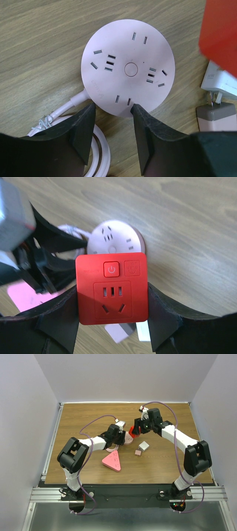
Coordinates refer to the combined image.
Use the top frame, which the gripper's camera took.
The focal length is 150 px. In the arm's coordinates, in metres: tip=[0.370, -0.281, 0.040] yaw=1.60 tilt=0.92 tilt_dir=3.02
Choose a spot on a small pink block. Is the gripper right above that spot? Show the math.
Small pink block: pixel (216, 118)
Spot straight below the gripper: (113, 106)
Gap right in the picture ≈ 0.128 m
Gap up in the picture ≈ -0.018 m
Picture right, in the arm's axes = (cos(yaw), sin(yaw)) = (cos(1.60), sin(1.60)) = (-0.029, 1.000)
Picture up, in the arm's axes = (-sin(yaw), cos(yaw)) = (-1.000, -0.029)
Move = gap right · picture right + gap up · picture up = 0.128 · (-0.029, 1.000) + (-0.018) · (-1.000, -0.029) = (0.014, 0.129) m
Target = tip + move = (0.370, -0.281) + (0.014, 0.129) = (0.384, -0.152) m
Distance to move = √(0.014² + 0.129²) = 0.130 m
Lined up (within 0.02 m)? 0.130 ≥ 0.02, so no
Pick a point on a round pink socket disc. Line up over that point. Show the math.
Round pink socket disc: pixel (128, 68)
Spot straight below the gripper: (113, 106)
Gap right in the picture ≈ 0.013 m
Gap up in the picture ≈ 0.039 m
Picture right, in the arm's axes = (cos(yaw), sin(yaw)) = (cos(1.60), sin(1.60)) = (-0.029, 1.000)
Picture up, in the arm's axes = (-sin(yaw), cos(yaw)) = (-1.000, -0.029)
Move = gap right · picture right + gap up · picture up = 0.013 · (-0.029, 1.000) + 0.039 · (-1.000, -0.029) = (-0.039, 0.012) m
Target = tip + move = (0.370, -0.281) + (-0.039, 0.012) = (0.331, -0.269) m
Distance to move = √((-0.039)² + 0.012²) = 0.041 m
Lined up before moving (within 0.02 m)? 0.041 ≥ 0.02, so no
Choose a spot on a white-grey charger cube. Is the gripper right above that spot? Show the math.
White-grey charger cube: pixel (221, 82)
Spot straight below the gripper: (113, 106)
Gap right in the picture ≈ 0.129 m
Gap up in the picture ≈ 0.025 m
Picture right, in the arm's axes = (cos(yaw), sin(yaw)) = (cos(1.60), sin(1.60)) = (-0.029, 1.000)
Picture up, in the arm's axes = (-sin(yaw), cos(yaw)) = (-1.000, -0.029)
Move = gap right · picture right + gap up · picture up = 0.129 · (-0.029, 1.000) + 0.025 · (-1.000, -0.029) = (-0.029, 0.128) m
Target = tip + move = (0.370, -0.281) + (-0.029, 0.128) = (0.341, -0.153) m
Distance to move = √((-0.029)² + 0.128²) = 0.131 m
Lined up (within 0.02 m)? 0.131 ≥ 0.02, so no
